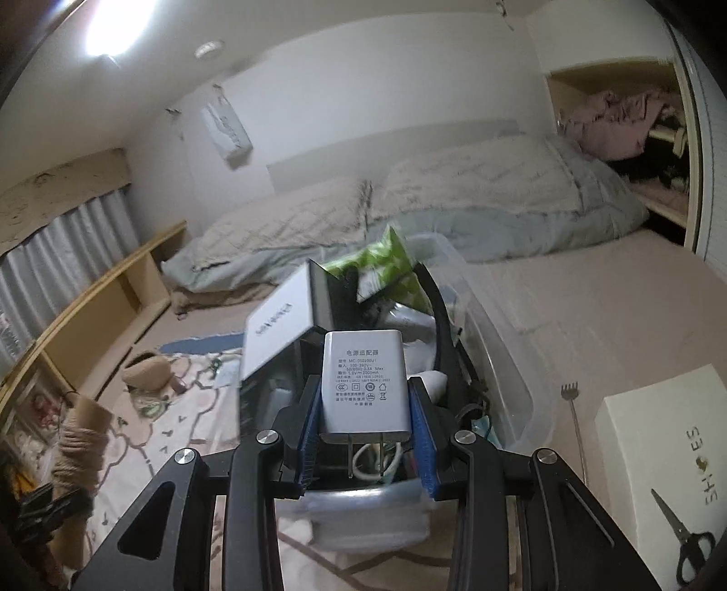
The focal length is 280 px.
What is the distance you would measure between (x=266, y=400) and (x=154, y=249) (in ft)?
4.541

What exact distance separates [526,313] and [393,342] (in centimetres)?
49.3

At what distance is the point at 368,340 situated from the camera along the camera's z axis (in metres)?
0.112

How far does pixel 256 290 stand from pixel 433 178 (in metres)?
0.672

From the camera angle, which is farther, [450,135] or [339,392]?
[450,135]

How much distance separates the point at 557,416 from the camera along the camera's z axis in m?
0.306

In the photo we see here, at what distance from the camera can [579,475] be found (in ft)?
0.739

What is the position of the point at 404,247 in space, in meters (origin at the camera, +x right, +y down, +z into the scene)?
(0.050, -0.087, 0.358)

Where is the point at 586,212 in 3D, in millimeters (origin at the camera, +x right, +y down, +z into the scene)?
(640, -295, 587)

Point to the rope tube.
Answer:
(77,446)

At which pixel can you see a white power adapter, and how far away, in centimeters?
[361, 387], 10.0 centimeters

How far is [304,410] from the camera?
91 millimetres

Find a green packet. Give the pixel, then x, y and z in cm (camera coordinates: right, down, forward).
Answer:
[386, 259], at (2.6, -6.8, 35.1)

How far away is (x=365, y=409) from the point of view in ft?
0.314

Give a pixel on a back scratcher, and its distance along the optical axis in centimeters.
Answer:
(573, 418), 29.2 centimeters

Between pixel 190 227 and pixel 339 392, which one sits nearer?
pixel 339 392

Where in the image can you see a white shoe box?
(668, 459)

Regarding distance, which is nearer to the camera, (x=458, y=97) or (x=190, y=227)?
(x=458, y=97)

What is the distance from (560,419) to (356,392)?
1.177ft

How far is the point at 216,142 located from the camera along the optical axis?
909mm

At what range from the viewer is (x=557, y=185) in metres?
0.621

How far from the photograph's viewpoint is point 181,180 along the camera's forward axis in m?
1.081
